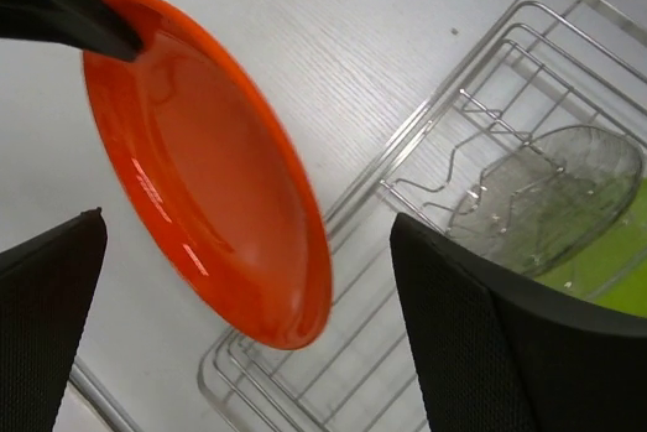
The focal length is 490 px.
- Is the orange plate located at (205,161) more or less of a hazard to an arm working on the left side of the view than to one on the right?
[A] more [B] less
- A
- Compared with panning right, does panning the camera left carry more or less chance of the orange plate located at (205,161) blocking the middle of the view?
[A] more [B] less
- A
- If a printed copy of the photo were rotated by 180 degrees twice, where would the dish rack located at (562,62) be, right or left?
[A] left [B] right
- B
